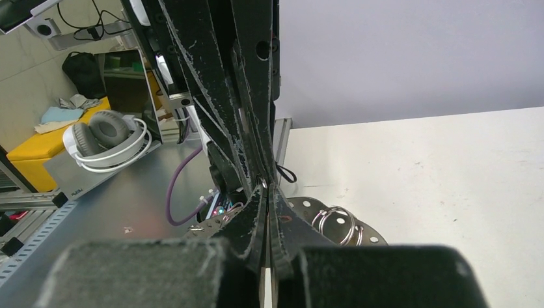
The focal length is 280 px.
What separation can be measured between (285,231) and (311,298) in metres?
0.055

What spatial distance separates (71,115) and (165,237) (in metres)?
2.424

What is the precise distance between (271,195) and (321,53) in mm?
563

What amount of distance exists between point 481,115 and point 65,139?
3.144ft

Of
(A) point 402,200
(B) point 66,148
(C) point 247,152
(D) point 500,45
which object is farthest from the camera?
(B) point 66,148

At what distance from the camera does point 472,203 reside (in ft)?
1.366

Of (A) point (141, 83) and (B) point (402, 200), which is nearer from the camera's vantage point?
(B) point (402, 200)

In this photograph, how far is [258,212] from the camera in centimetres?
10.1

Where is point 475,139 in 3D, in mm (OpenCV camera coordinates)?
(384, -27, 527)

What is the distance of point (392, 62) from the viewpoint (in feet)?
1.995

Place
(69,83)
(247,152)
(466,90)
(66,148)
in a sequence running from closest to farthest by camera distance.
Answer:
(247,152)
(466,90)
(66,148)
(69,83)

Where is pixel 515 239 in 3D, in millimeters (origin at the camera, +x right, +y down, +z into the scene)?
(314, 111, 359)

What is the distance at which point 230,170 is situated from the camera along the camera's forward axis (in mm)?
402

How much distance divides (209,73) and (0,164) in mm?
2711

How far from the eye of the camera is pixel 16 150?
207.7 cm

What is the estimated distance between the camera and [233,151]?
0.146m

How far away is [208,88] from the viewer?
13.7 centimetres

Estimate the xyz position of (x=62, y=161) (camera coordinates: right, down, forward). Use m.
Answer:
(-0.579, 0.020, 0.768)

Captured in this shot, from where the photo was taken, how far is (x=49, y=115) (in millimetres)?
2330

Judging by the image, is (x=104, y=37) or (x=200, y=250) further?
(x=104, y=37)

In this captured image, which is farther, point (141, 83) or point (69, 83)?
point (69, 83)

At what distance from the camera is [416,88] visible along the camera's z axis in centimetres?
63.5

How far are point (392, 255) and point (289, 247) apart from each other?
0.041 meters
